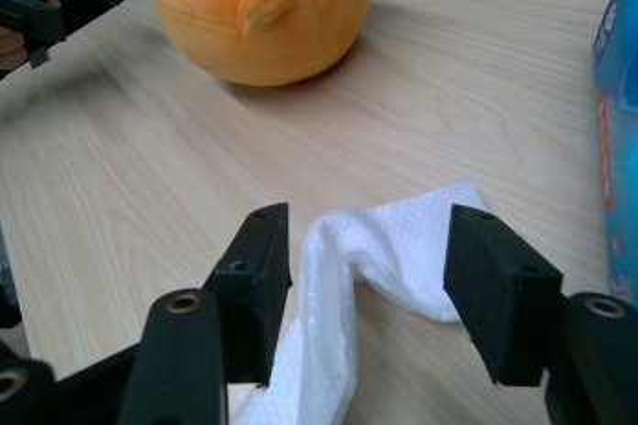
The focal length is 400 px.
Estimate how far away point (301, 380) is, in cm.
14.3
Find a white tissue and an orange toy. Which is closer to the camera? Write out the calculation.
White tissue: pixel (376, 246), depth ≈ 16.6 cm
Orange toy: pixel (263, 35), depth ≈ 21.4 cm
Compare the depths: 16.6 < 21.4
Answer: white tissue
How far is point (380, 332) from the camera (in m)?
0.156
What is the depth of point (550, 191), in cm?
17.1
